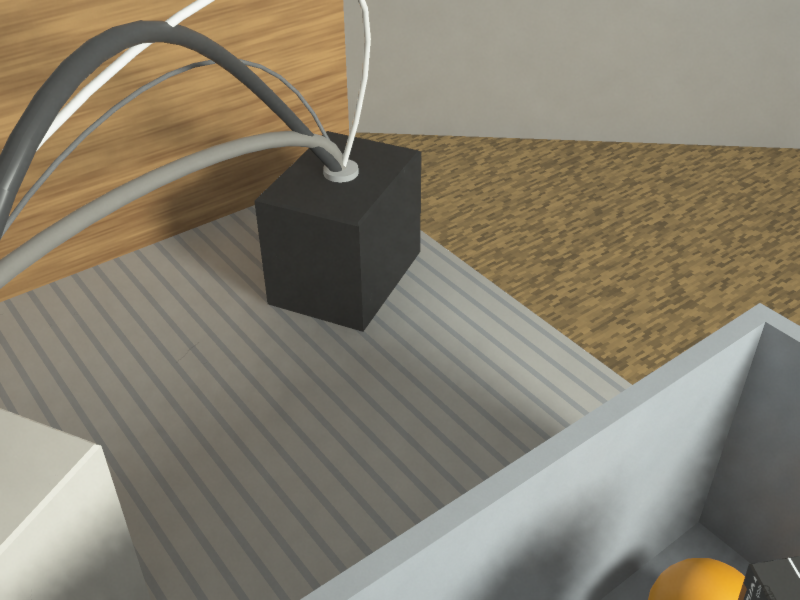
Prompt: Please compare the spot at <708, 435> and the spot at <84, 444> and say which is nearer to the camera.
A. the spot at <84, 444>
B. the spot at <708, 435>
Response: A

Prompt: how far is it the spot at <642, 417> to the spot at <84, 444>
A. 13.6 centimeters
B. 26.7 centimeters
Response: B

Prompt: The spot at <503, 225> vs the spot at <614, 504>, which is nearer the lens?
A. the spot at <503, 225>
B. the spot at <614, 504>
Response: B

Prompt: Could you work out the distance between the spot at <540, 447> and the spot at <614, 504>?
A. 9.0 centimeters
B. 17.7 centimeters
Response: A

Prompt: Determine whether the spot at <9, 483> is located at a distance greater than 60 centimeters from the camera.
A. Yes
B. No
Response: B

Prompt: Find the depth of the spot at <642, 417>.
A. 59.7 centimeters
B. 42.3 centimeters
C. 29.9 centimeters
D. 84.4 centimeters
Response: B

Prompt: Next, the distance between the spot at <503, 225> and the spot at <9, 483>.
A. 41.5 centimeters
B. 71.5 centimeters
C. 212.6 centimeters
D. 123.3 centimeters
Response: C

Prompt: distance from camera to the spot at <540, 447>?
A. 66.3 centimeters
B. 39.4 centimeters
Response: B

